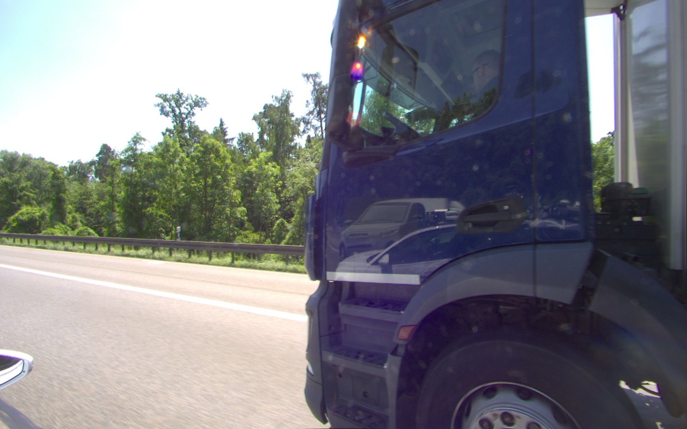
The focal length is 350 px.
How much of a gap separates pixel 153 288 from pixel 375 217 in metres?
7.79

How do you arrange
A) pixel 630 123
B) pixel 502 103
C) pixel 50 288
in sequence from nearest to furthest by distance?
pixel 630 123 < pixel 502 103 < pixel 50 288

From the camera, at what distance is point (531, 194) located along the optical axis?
5.12 ft

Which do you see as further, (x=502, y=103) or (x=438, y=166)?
(x=502, y=103)

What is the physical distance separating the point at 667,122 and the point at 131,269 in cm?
1307

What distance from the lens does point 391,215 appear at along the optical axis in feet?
6.38

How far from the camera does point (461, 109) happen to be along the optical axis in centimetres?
177

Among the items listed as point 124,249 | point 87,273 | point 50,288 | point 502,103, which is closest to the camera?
point 502,103

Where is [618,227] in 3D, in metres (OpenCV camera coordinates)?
(1.09, 0.03, 1.40)

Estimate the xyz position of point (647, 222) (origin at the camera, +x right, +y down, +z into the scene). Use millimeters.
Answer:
(1675, 8, 1936)

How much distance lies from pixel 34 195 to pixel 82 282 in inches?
2380

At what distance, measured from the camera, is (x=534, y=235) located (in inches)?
60.0

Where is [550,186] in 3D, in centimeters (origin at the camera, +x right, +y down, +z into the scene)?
(90, -14, 153)

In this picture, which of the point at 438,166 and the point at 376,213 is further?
the point at 376,213

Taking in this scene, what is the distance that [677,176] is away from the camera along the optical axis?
7.09 feet

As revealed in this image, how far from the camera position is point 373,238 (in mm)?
2003

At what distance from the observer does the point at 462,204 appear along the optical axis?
1.72 m

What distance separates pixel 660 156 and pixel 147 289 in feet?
29.5

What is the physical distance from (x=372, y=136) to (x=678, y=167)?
1934mm

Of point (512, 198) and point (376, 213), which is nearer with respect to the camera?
point (512, 198)

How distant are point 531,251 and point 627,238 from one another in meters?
0.36

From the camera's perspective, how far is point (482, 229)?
5.44ft

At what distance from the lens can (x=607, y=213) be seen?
1.42 m
